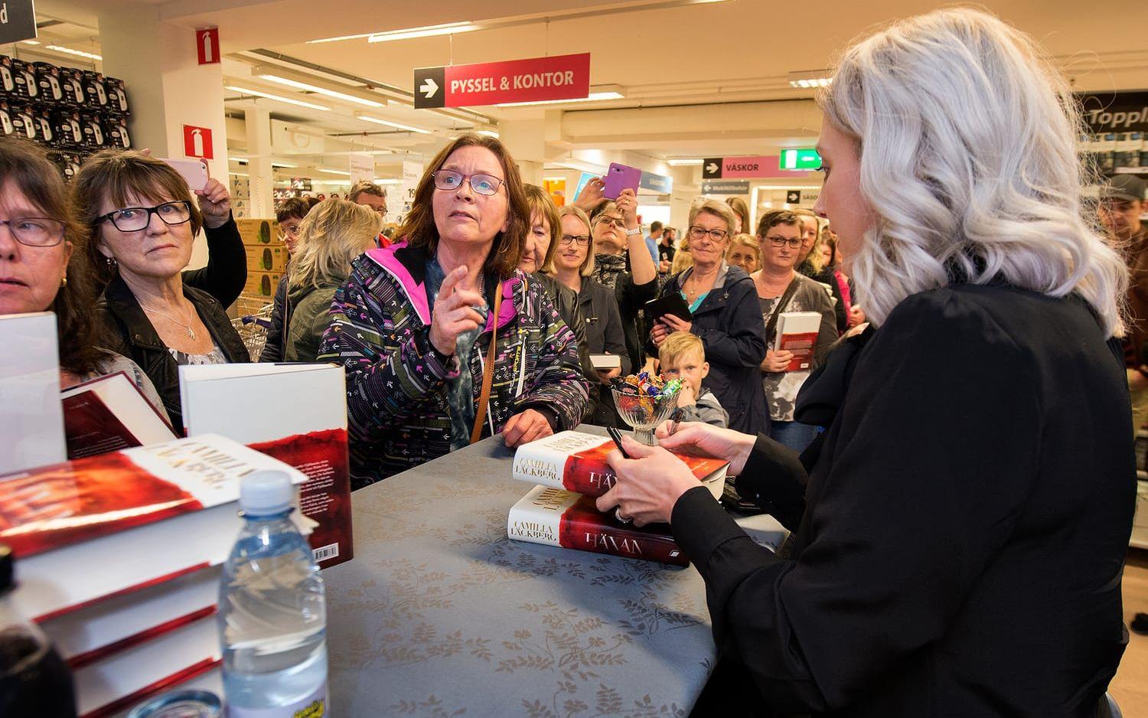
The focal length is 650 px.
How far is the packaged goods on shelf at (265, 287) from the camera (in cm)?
633.6
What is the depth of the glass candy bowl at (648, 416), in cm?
139.8
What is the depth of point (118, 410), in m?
0.886
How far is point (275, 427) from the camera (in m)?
0.909
